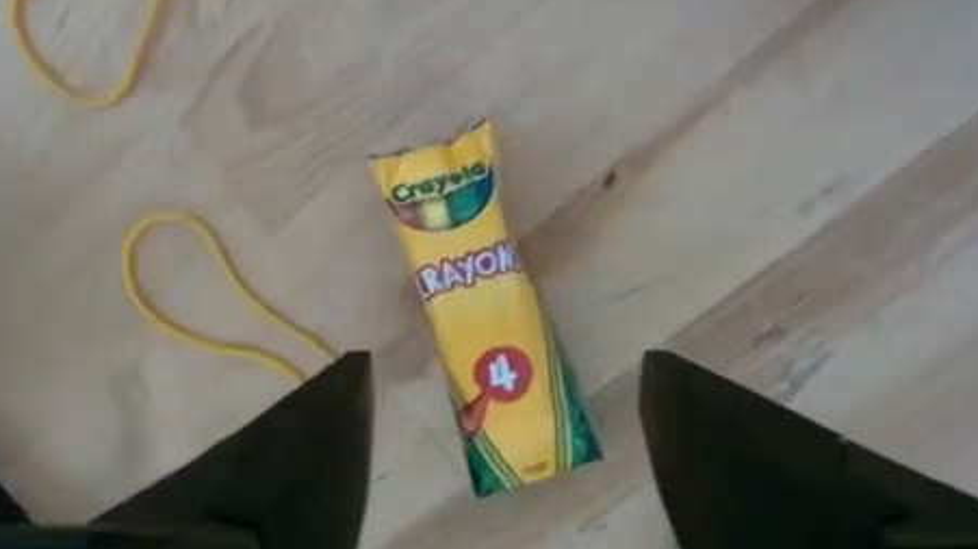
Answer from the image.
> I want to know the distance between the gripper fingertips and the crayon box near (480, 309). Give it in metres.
Approximately 0.070 metres.
